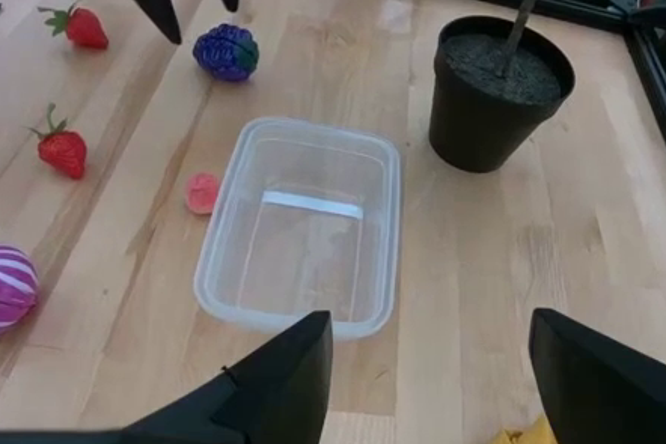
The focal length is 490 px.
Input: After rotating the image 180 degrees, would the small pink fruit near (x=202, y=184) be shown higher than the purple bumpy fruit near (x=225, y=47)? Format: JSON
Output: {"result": "yes"}
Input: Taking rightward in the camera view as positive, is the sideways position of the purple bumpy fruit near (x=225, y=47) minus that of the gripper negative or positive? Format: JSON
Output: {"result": "negative"}
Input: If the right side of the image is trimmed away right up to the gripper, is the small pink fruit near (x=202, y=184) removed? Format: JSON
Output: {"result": "no"}
